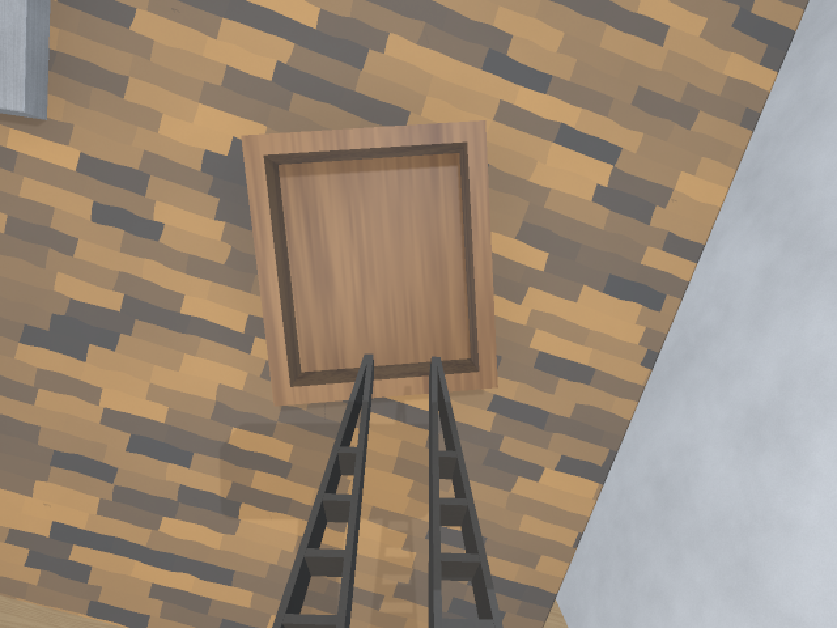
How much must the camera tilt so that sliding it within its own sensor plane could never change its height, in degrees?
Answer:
9
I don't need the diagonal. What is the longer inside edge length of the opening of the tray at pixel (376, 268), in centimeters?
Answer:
10
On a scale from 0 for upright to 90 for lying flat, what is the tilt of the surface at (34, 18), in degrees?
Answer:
0
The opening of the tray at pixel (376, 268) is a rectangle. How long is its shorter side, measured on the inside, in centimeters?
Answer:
9
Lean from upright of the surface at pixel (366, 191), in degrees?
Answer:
90
